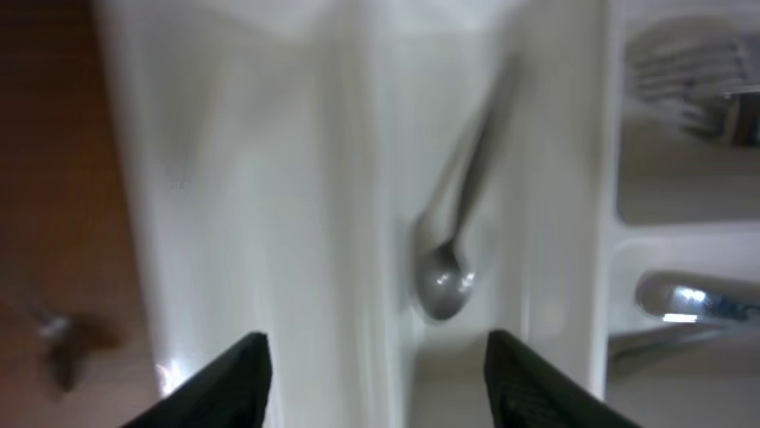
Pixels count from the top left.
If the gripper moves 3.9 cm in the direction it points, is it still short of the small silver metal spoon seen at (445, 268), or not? yes
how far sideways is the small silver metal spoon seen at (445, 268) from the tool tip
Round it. Should be 3 cm right.
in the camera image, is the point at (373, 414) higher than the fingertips No.
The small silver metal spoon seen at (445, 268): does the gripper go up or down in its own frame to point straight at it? The gripper should go down.
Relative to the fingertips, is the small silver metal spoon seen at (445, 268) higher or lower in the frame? The small silver metal spoon seen at (445, 268) is higher in the frame.
